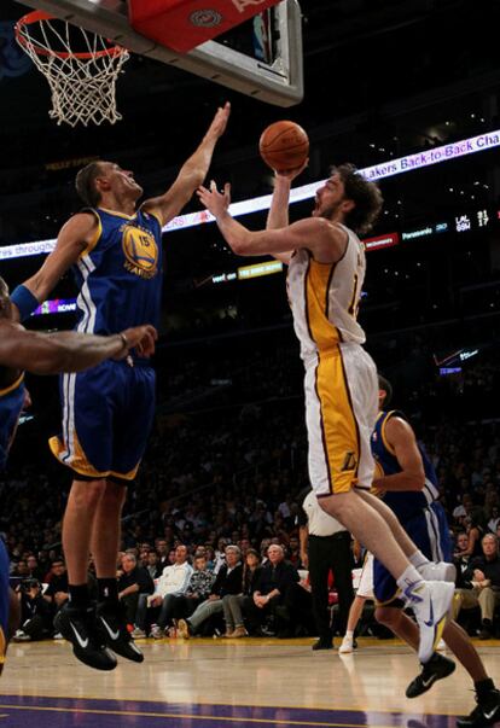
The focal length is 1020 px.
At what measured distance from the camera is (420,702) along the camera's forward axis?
19.8 feet

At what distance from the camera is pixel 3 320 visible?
3.80 meters

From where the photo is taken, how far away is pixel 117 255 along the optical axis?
5.02m

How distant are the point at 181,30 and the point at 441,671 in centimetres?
335

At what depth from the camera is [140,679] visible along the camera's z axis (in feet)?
27.0

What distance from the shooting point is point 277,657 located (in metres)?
10.0

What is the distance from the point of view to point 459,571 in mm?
11883

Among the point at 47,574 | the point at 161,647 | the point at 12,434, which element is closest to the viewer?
the point at 12,434

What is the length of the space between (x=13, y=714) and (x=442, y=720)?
2592mm

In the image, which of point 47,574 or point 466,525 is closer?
point 466,525

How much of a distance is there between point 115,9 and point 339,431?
2370 millimetres

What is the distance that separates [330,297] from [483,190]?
23.6 meters

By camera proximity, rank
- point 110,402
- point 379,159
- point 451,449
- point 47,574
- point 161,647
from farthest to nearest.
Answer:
point 379,159, point 451,449, point 47,574, point 161,647, point 110,402

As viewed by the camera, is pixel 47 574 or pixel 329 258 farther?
pixel 47 574

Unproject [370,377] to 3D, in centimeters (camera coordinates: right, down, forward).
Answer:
(59, 7, 505)

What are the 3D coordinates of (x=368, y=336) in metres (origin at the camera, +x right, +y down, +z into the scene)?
(3.24, -0.76, 27.81)

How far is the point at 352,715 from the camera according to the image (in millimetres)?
5461

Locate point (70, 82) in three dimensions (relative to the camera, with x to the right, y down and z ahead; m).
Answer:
(-1.73, -2.71, 9.83)

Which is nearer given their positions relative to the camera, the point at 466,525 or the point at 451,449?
the point at 466,525

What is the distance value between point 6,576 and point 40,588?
493 inches

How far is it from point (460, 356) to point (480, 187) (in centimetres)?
482

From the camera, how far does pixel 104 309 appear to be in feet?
16.2

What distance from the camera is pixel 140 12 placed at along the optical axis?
5.10m
